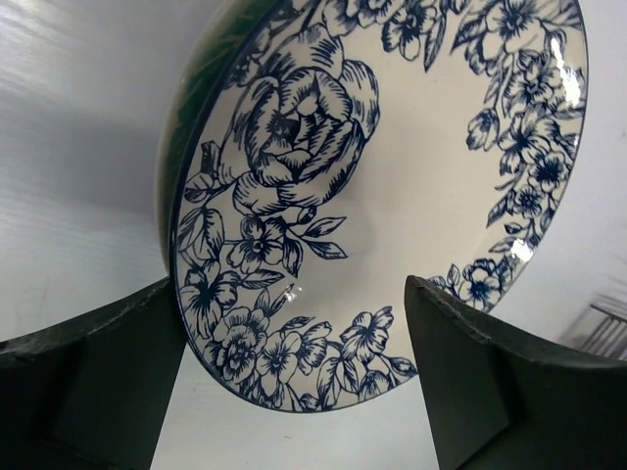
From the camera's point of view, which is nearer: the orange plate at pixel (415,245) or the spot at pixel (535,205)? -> orange plate not found
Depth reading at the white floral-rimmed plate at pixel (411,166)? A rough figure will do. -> 18cm
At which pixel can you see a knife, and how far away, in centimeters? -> not in frame
